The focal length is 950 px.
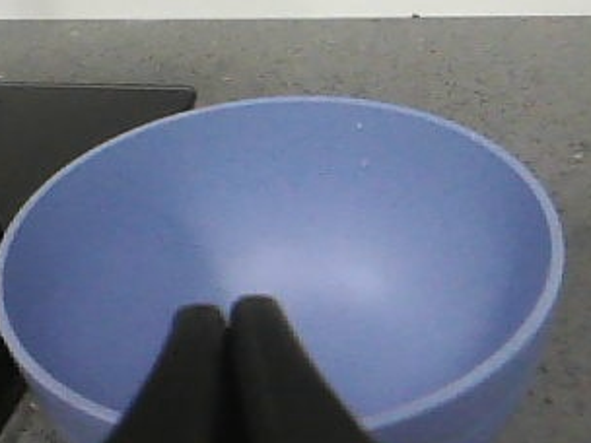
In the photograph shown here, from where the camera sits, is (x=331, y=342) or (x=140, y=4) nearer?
(x=331, y=342)

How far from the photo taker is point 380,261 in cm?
31.5

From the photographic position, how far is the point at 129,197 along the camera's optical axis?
0.298m

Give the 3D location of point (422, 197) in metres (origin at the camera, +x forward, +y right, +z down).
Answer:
(0.303, 0.040, -0.008)

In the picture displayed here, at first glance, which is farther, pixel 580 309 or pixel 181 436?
pixel 580 309

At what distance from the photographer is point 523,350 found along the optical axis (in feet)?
0.699

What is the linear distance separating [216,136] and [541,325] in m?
0.134

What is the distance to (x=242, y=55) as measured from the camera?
523 millimetres

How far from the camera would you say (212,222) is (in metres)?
0.311

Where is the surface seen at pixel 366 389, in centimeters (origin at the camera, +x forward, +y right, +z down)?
(29.5, 2.1, 5.0)

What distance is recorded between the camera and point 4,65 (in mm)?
535

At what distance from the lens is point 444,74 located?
484 millimetres

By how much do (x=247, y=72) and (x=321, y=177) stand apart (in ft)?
0.670

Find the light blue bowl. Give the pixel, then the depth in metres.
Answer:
(284, 271), 0.318 metres

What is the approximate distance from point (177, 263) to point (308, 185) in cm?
5.0

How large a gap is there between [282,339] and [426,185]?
205 millimetres

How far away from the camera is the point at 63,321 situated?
265mm

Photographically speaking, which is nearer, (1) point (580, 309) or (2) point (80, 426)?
(2) point (80, 426)
